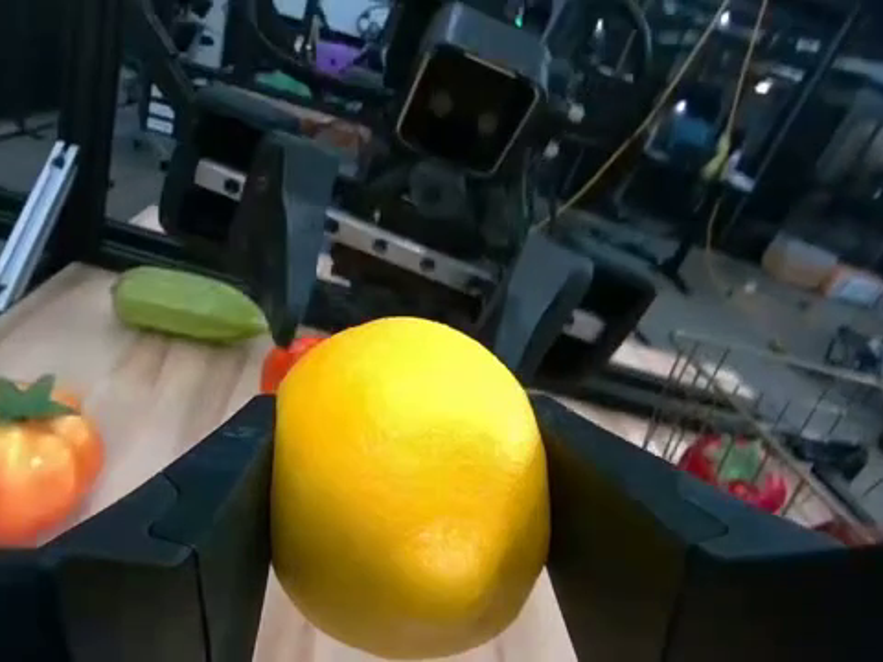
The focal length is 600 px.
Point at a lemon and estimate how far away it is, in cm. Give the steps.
Location: (409, 482)
Endpoints: (273, 488), (547, 488)
Span in pixels = 547 - 273 = 274 px
Physical span ≈ 4.0 cm
Distance from the camera = focal length · physical span / span in pixels = 600 · 4.0 / 274 = 8.8 cm
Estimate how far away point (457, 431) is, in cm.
8.4
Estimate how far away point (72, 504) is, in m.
0.293
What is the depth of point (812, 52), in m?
4.076
